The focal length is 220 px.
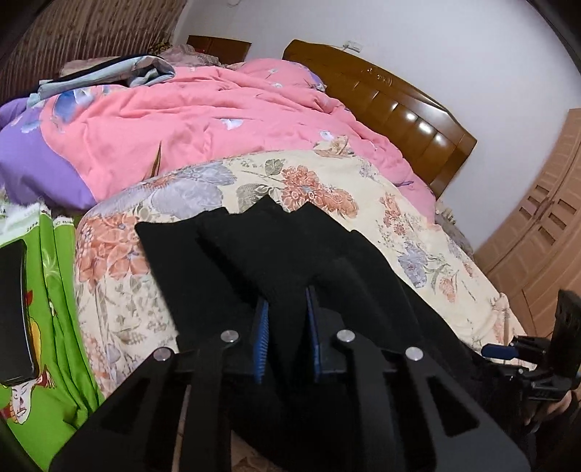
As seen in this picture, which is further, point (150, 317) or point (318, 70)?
point (318, 70)

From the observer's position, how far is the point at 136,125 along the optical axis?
281 mm

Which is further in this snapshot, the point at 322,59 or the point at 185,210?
the point at 322,59

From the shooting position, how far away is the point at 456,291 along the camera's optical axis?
11.78 inches

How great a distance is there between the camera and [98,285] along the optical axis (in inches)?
3.53

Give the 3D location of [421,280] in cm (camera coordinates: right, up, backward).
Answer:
(18.9, -5.8, -28.2)

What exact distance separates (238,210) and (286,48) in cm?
227.1

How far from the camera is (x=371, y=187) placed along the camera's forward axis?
1.371ft

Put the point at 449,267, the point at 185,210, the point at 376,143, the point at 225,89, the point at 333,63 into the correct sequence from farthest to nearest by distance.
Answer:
the point at 333,63
the point at 376,143
the point at 225,89
the point at 449,267
the point at 185,210

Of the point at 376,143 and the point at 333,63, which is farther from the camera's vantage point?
the point at 333,63

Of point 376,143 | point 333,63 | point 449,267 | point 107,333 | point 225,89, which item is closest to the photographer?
point 107,333

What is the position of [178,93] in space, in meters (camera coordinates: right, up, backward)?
(-0.285, 0.372, -0.434)

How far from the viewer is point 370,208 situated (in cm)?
36.4

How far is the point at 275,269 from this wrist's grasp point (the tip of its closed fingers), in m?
0.021

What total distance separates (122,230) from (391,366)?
6.29 inches

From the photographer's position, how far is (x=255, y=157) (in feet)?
0.838

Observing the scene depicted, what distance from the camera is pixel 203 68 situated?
0.718m

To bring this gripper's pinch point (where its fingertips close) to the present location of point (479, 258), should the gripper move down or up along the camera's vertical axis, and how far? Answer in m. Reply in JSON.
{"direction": "down", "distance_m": 0.116}

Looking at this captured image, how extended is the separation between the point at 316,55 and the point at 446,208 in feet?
5.523

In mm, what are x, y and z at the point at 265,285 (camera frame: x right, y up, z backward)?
(-12, -23, -113)

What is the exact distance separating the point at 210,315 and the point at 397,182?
103.3cm

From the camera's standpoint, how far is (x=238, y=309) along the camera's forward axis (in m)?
0.112

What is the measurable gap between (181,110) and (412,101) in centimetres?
159.7

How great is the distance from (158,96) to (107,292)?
525 mm

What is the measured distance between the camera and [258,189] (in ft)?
0.720

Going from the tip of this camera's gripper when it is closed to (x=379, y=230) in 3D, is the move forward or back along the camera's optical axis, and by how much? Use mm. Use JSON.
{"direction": "forward", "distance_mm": 202}

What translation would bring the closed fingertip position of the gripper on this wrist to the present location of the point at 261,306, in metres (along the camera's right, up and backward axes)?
(-0.012, 0.005, 0.034)
